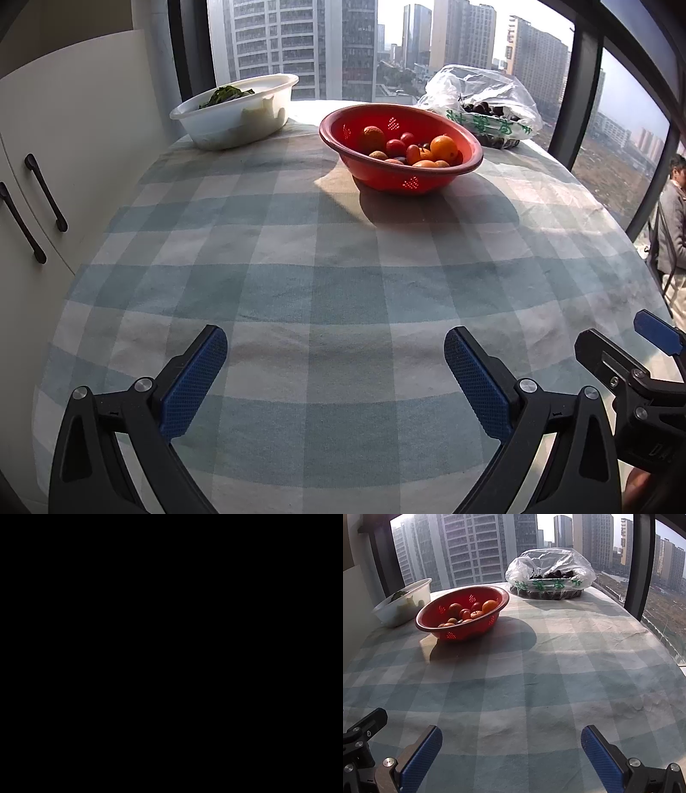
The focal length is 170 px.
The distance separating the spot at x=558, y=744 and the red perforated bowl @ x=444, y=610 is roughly 37.3 cm.
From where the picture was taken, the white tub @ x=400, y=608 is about 39.2 cm away.
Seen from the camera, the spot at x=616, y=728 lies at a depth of 15.5 cm.
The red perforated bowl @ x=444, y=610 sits 38.2 cm from the camera.
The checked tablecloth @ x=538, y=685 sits 21.5 cm from the camera.
